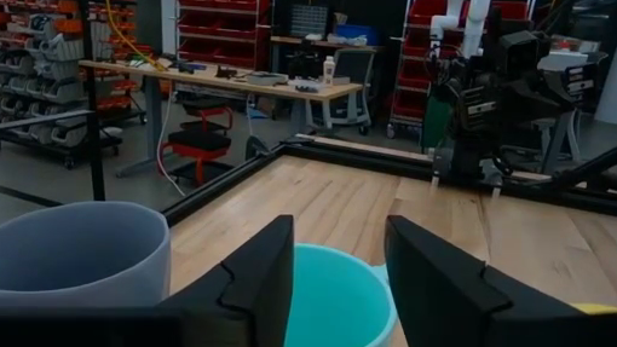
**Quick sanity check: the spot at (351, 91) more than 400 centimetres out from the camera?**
No.

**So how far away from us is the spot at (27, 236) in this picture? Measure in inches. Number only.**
8.2

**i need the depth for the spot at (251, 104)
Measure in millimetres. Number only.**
3701

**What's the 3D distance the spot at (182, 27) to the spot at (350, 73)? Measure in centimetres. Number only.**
241.7

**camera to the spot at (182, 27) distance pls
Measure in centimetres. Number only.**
452.0

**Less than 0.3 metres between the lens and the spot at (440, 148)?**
No.

